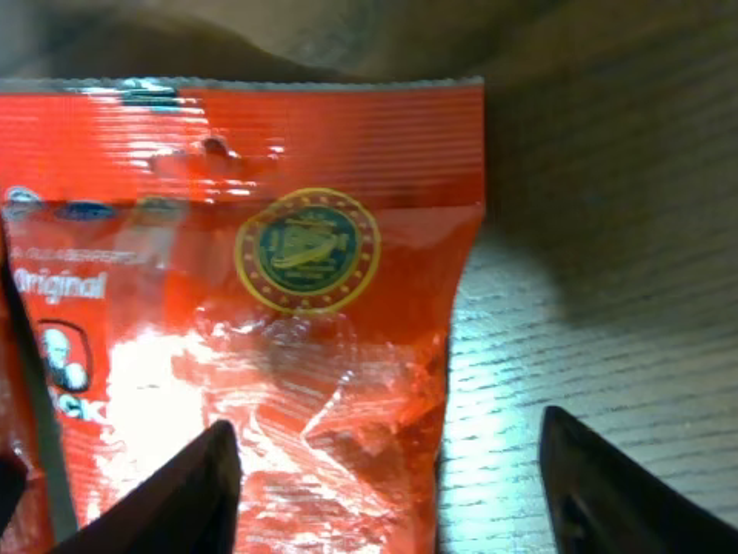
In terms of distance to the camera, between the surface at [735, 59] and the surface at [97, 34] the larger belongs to the surface at [97, 34].
